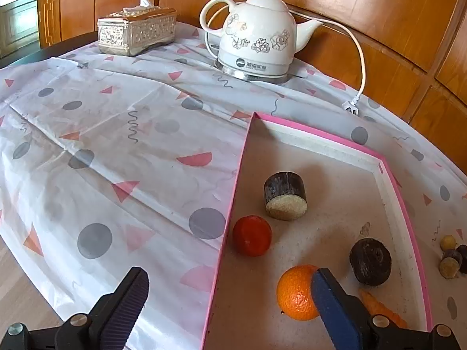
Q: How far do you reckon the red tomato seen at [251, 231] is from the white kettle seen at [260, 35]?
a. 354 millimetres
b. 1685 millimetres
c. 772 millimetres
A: a.
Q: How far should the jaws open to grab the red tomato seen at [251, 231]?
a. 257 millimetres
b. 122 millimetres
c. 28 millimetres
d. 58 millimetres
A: c.
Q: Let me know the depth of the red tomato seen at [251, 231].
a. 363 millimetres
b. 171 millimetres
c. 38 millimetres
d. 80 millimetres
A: b.
